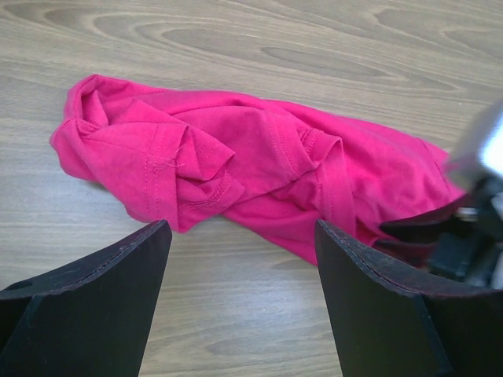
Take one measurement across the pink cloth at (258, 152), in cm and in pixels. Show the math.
Actual span ≈ 11.4 cm
Opposite edges: (242, 223), (271, 100)
Span in pixels = √((271 − 242)² + (223 − 100)²) = 126 px
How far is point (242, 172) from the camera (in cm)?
26.5
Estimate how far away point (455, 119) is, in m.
0.381
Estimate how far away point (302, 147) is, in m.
0.254
